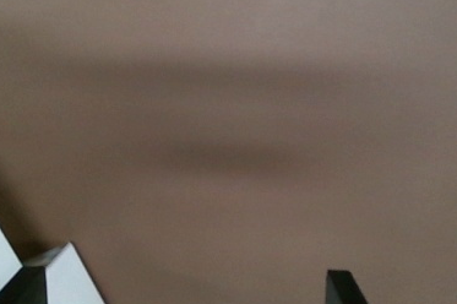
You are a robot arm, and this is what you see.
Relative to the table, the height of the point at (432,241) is 0 millimetres.
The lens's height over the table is 502 millimetres.
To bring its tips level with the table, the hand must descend 356 millimetres.
